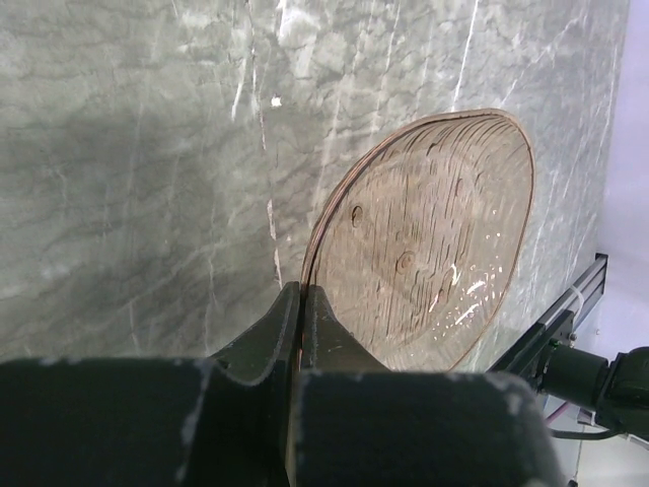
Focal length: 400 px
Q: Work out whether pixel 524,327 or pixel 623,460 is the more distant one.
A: pixel 623,460
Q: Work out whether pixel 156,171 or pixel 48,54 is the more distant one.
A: pixel 156,171
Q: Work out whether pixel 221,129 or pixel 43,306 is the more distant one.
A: pixel 221,129
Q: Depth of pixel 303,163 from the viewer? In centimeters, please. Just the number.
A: 18.6
